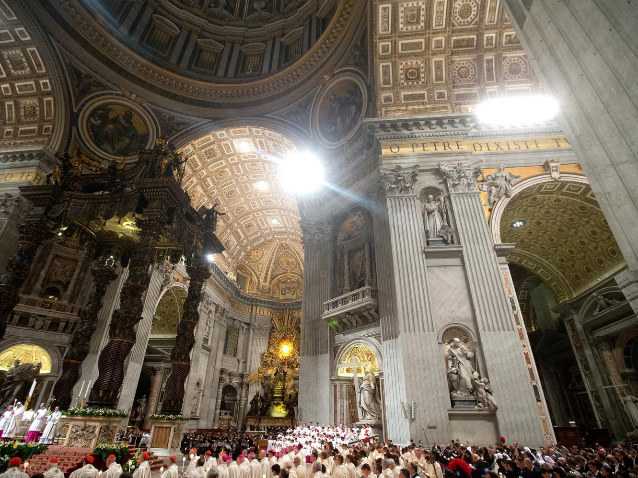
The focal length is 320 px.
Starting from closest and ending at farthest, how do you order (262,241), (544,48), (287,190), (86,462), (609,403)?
1. (544,48)
2. (86,462)
3. (609,403)
4. (287,190)
5. (262,241)

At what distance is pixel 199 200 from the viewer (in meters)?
20.0

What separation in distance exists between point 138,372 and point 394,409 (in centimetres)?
1127

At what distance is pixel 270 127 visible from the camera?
1733 centimetres

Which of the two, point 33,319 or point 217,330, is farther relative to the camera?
point 217,330

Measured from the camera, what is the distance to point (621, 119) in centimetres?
299

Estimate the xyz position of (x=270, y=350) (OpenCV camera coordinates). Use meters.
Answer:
(-3.75, 8.48, 24.64)

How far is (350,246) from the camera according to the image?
12.4 m

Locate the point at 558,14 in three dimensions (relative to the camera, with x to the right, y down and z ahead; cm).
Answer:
(269, -252, 374)

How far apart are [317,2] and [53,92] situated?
520 inches

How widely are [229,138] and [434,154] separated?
39.7 ft

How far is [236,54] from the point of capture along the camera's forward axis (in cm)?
1874

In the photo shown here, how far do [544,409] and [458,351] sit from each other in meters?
2.18

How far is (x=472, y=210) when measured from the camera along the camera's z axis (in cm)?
1026

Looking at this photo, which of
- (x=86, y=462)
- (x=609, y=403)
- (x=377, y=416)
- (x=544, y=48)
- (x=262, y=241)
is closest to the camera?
(x=544, y=48)

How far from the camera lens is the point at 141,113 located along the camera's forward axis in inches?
646

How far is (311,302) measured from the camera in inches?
495

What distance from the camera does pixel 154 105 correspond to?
16.6m

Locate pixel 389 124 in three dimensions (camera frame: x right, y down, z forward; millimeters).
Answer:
(2493, -4070, 11650)

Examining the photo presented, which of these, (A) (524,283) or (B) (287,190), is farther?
(B) (287,190)

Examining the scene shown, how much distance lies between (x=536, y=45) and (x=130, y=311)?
821 centimetres

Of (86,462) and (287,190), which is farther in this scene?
(287,190)

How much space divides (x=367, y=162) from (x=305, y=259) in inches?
184
